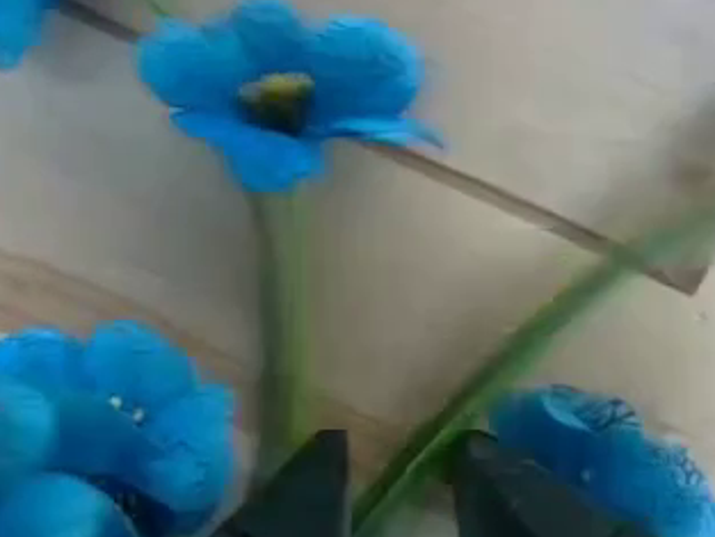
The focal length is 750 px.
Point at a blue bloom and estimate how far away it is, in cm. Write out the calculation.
Position in the image: (272, 85)
Endpoints: (176, 118), (417, 54)
Size in pixels = sqrt((417 - 176)^2 + (118 - 54)^2) = 249 px
Physical size ≈ 2.9 cm
Distance from the camera = focal length * physical size / size in pixels = 750 * 2.9 / 249 = 8.7 cm
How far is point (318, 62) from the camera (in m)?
0.085
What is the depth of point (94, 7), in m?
0.092
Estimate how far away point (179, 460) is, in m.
0.083
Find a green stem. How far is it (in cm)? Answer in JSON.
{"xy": [675, 241], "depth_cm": 9.9}
